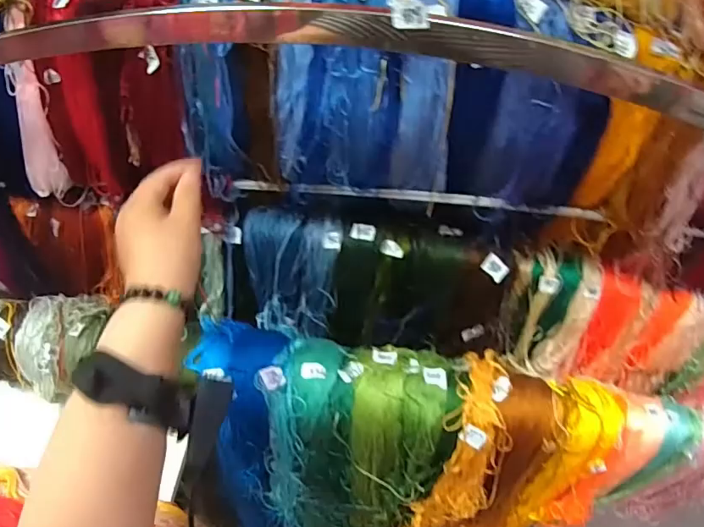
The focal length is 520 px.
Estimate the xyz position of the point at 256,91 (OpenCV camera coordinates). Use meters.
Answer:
(-0.088, -0.163, 0.464)

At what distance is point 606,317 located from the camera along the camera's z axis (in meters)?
0.587

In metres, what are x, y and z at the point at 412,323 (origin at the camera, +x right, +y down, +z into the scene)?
(0.074, 0.074, 0.641)

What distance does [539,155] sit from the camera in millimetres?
463

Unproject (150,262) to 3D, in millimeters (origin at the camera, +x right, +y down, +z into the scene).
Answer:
(-145, -4, 359)

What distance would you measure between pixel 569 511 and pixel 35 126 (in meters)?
0.792

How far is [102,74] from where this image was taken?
47.3 cm

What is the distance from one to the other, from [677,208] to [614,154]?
98 mm

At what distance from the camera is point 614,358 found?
0.615 m

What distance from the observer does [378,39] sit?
67.1 centimetres

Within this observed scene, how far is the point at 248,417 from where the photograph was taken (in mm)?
506

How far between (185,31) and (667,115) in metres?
1.669

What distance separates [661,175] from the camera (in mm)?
443

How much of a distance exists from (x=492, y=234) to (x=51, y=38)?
833 millimetres

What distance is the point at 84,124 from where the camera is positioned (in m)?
0.514

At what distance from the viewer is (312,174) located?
20.80 inches
